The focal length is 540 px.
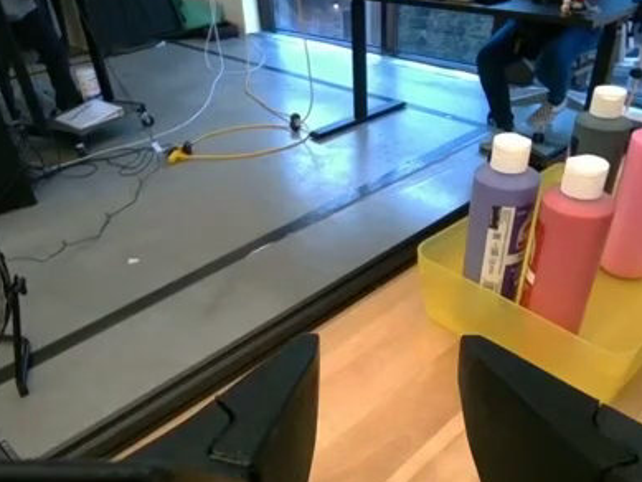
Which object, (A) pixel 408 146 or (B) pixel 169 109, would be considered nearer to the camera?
(A) pixel 408 146

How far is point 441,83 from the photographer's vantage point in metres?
3.754

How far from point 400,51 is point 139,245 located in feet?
9.267

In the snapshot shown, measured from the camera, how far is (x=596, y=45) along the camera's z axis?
7.518 ft

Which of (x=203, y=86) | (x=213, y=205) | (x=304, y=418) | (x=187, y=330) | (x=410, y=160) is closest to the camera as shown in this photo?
(x=304, y=418)

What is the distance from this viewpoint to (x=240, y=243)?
7.113 ft

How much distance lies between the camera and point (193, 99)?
372.0 centimetres

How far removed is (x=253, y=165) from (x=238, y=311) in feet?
3.823

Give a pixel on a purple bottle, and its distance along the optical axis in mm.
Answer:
[502, 218], 399 mm

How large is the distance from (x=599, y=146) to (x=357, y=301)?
0.262 meters

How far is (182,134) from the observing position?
3185 mm

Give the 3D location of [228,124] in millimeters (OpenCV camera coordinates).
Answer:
(-557, -700, 3281)

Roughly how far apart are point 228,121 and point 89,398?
2168mm

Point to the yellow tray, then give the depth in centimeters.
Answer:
(545, 350), 38.5 centimeters

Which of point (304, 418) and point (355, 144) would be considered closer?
point (304, 418)

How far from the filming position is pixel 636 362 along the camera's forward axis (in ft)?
1.188

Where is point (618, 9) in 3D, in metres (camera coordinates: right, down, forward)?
(1.034, -0.806, 1.846)

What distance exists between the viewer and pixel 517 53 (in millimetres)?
2673

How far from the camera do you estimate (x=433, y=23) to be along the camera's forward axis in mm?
3879
